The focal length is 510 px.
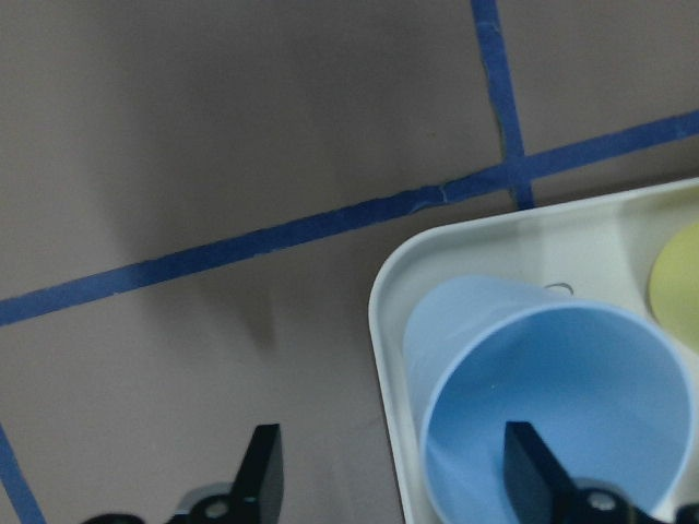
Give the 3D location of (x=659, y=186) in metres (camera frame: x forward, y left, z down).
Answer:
(0.210, -0.127, -0.031)

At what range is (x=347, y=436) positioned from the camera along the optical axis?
0.22 m

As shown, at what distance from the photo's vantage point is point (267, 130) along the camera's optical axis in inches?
7.64

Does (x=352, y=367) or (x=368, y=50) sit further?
(x=352, y=367)

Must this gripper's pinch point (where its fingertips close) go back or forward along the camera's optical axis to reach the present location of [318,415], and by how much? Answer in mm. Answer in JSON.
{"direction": "forward", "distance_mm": 60}

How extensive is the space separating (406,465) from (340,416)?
0.04m

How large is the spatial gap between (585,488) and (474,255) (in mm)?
111

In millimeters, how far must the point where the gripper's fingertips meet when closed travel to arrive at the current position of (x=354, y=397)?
61

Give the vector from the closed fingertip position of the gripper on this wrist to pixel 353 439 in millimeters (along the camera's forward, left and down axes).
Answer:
(63, 12, 21)

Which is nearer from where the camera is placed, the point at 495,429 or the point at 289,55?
the point at 289,55

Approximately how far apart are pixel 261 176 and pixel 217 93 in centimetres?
3.4

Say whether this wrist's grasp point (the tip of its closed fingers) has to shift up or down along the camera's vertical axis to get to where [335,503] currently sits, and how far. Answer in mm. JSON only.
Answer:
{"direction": "down", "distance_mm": 51}

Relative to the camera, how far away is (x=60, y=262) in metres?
0.20

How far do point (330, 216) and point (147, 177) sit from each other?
7.1cm

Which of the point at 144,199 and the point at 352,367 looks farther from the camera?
the point at 352,367

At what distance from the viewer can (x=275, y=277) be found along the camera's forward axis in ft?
0.68

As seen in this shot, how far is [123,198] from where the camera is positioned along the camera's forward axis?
19.4 centimetres

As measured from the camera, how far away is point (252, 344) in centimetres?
21.1

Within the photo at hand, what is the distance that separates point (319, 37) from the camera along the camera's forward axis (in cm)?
18.9

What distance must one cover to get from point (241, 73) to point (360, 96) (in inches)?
1.79

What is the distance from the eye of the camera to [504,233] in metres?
0.21

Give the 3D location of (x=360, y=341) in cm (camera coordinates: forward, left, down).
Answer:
(21.5, -0.3, 3.4)

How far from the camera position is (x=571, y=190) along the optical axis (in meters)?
0.21

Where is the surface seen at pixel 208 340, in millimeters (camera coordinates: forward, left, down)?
(208, 60, 33)

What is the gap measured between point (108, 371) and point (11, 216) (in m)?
0.07
